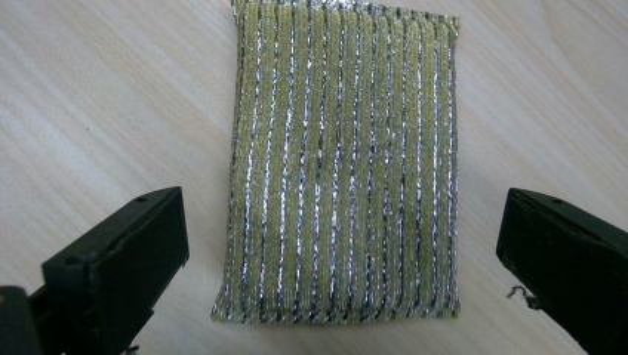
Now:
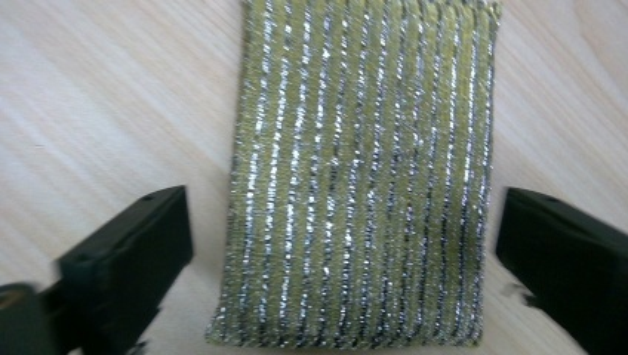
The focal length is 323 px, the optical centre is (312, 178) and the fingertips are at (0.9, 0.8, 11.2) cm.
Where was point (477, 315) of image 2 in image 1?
[452, 286]
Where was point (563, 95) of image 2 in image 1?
[539, 90]
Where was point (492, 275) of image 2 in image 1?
[464, 247]
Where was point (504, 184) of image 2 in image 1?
[469, 169]
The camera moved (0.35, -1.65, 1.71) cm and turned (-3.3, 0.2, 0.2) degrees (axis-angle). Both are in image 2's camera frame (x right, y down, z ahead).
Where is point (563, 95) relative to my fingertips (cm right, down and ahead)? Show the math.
Same point in image 1: (539, 90)
Lens distortion: small
Without the rotation = (539, 90) rotated by (3.3, -0.2, -0.2) degrees = (541, 69)
Shift in y = 69 − 95 = -26 px
Pixels from centre = 69 − 178 = -109 px
Depth = (focal length × move down − pixels from centre × move ahead) / shift = (323 × (-1.65) − (-109) × 1.71) / (-26) = (-532.95 − (-186.39)) / (-26) = -346.56 / (-26) = 13.3 cm
Right of the camera ≈ 10.5 cm
Down from the camera ≈ -3.5 cm
Offset = (right, down, depth) − fingertips = (10.5, -3.5, 13.3) − (0.9, 0.8, 11.2) = (9.6, -4.3, 2.1) cm
Would the fingertips close on that exact spot? no
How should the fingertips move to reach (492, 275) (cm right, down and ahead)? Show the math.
Same point in image 1: (464, 247)
Lens distortion: small
Without the rotation = (464, 247) rotated by (3.3, -0.2, -0.2) degrees = (461, 227)
Shift in y = 227 − 275 = -48 px
Pixels from centre = 227 − 178 = 49 px
Depth = (focal length × move down − pixels from centre × move ahead) / shift = (323 × (-1.65) − 49 × 1.71) / (-48) = (-532.95 − 83.79) / (-48) = -616.74 / (-48) = 12.8 cm
Right of the camera = (x − centre x) × depth / focal length = (492 − 312) × 12.8 / 323 = 7.1 cm
Down from the camera = (y − centre y) × depth / focal length = (275 − 178) × 12.8 / 323 = 3.8 cm
Offset = (right, down, depth) − fingertips = (7.1, 3.8, 12.8) − (0.9, 0.8, 11.2) = (6.2, 3.0, 1.6) cm
Would the fingertips close on that exact spot? no
